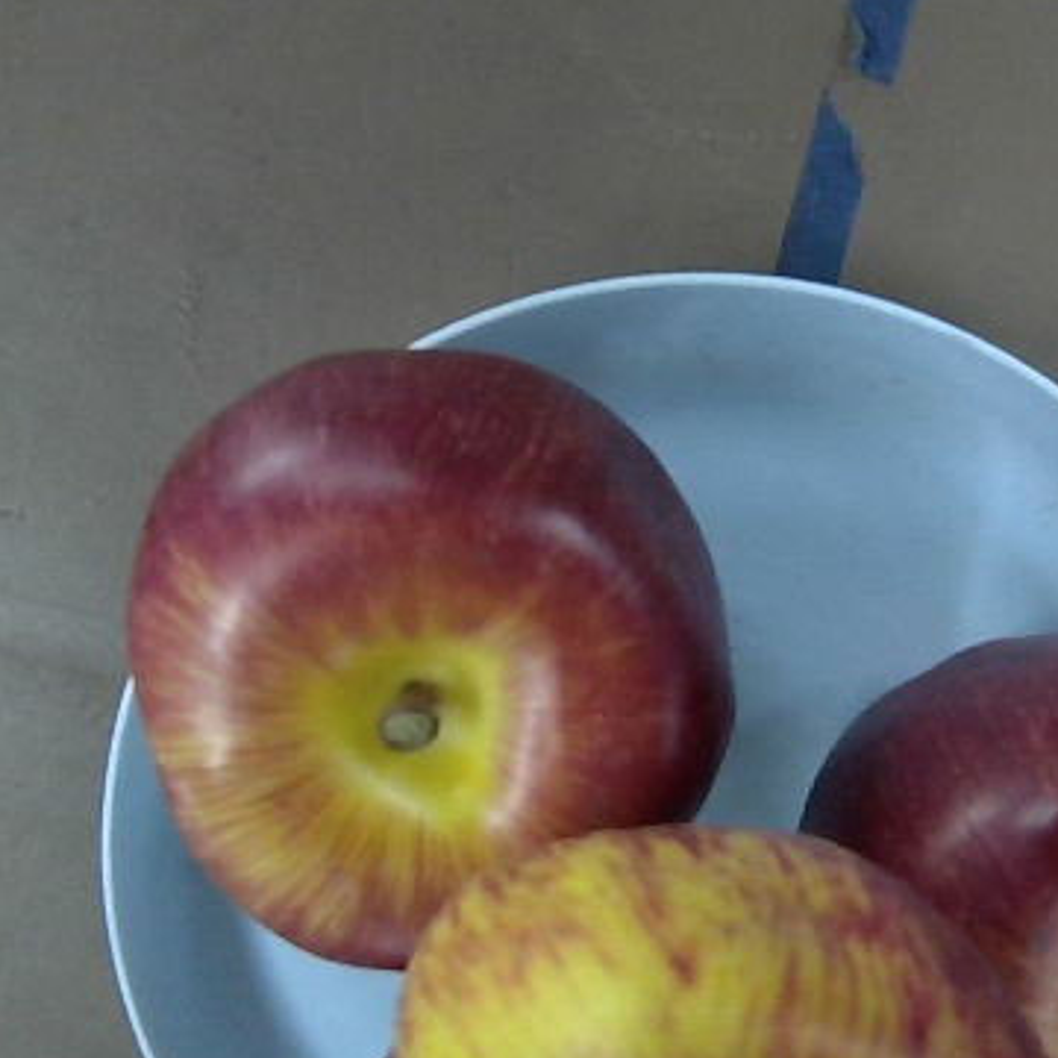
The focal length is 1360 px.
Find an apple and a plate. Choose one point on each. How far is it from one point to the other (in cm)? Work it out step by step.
Apple: at (430, 630), depth: about 15.0 cm
Plate: at (906, 504), depth: about 21.0 cm
Difference across the image: about 6.6 cm
Depth difference = 21.0 - 15.0 = 6.0 cm
Straight-line distance = sqrt(difference across the image^2 + depth difference^2) = sqrt(6.6^2 + 6.0^2) = 8.9 cm
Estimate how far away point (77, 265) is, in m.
0.210
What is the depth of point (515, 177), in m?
0.208
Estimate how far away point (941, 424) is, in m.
0.202
